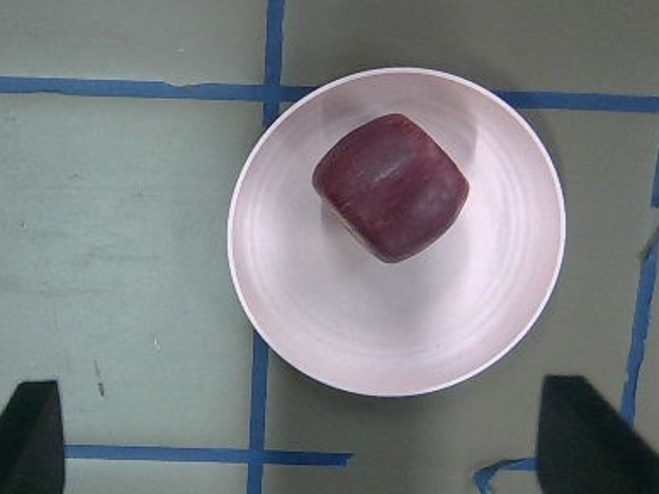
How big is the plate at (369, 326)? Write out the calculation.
True span ~ 19.7 cm
Opposite edges: (228, 231), (564, 231)
Apparent span = 564 - 228 = 336 px
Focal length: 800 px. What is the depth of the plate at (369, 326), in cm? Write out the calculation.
Distance = focal length * true span / apparent span = 800 * 19.7 / 336 = 46.9 cm
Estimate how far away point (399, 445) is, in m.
0.52
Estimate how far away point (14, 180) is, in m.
0.49
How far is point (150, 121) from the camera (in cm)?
47.8
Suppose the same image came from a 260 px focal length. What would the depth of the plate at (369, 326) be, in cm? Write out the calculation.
Distance = focal length * true span / apparent span = 260 * 19.7 / 336 = 15.2 cm
